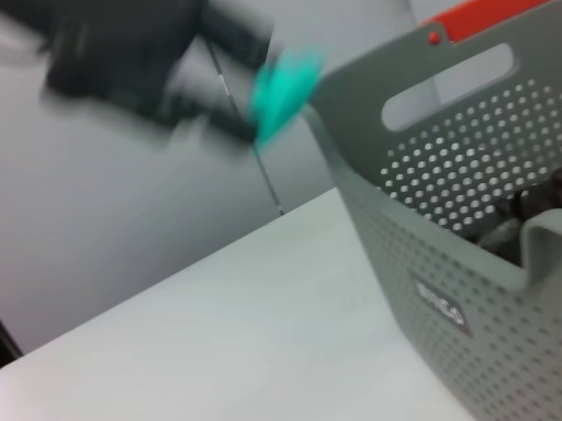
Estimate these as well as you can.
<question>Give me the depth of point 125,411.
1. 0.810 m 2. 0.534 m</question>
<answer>2. 0.534 m</answer>
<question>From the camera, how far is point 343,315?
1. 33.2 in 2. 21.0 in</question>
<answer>2. 21.0 in</answer>
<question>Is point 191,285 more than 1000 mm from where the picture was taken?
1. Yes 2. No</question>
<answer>2. No</answer>
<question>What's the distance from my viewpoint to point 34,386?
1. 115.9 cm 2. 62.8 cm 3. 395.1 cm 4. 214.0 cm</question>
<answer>2. 62.8 cm</answer>
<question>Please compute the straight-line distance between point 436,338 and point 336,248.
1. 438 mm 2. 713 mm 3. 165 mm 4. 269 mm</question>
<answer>4. 269 mm</answer>
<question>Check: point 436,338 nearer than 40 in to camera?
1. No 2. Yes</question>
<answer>2. Yes</answer>
